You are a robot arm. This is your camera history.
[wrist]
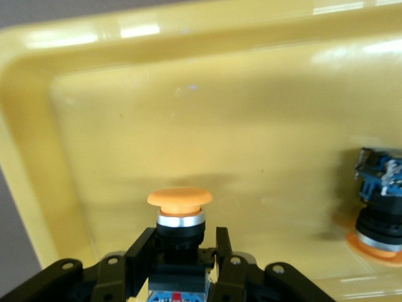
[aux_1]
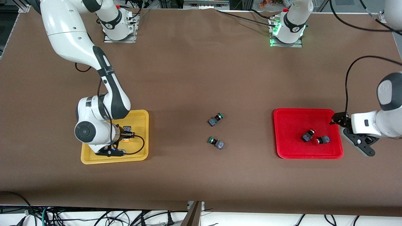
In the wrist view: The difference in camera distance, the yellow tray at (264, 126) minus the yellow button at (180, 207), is 0.032 meters.
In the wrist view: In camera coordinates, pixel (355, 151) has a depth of 0.179 meters.
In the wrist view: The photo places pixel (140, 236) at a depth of 0.144 meters.
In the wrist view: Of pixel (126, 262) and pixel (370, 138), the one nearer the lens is pixel (126, 262).
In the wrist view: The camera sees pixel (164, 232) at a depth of 0.137 meters.
